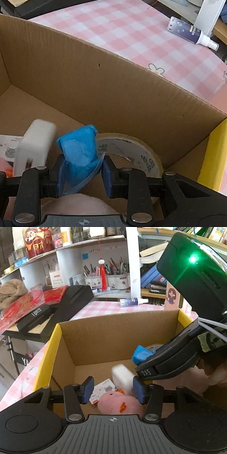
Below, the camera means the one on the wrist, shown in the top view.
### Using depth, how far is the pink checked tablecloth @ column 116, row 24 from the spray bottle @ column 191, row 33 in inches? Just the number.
6.0

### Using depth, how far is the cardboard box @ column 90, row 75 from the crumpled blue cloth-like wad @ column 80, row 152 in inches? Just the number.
2.6

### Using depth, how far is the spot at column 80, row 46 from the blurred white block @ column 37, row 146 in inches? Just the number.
3.7

